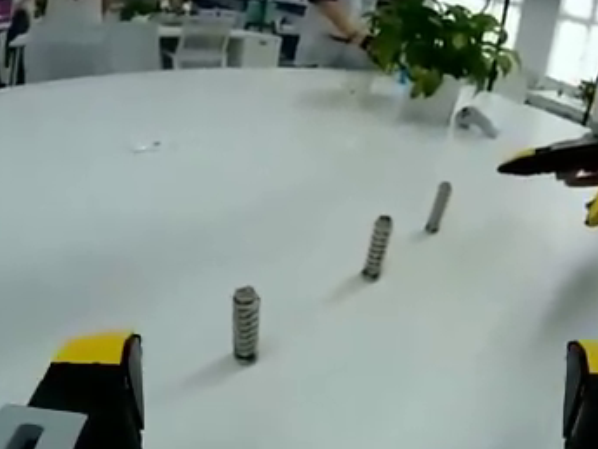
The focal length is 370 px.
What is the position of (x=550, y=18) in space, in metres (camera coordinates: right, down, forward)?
(3.366, -2.766, 3.570)

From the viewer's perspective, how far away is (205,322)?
0.811 feet

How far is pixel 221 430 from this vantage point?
0.178 meters

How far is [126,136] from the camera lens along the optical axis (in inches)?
20.54

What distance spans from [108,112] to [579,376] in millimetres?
746

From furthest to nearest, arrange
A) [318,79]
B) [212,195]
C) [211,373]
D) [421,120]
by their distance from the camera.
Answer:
[318,79], [421,120], [212,195], [211,373]

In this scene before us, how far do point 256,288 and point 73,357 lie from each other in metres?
0.204

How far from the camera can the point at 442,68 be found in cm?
74.8

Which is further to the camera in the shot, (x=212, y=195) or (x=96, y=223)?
(x=212, y=195)

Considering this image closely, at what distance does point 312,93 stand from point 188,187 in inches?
24.87

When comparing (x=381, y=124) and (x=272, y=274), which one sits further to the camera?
(x=381, y=124)

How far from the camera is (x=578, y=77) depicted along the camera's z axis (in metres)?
3.526

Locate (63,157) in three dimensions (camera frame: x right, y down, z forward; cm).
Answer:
(-33.0, -7.6, 42.9)

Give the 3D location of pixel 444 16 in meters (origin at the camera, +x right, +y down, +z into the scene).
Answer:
(0.329, -0.485, 0.714)

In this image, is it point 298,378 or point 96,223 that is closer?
point 298,378

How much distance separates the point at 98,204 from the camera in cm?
35.2

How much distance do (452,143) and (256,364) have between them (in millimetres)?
636

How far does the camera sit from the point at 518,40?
4.049m

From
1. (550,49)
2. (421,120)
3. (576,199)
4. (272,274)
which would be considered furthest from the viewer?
(550,49)

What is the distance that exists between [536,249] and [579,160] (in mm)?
123

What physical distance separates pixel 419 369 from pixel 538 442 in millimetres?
97

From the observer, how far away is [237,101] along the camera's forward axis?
30.17 inches

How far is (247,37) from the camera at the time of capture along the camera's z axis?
2.831 m
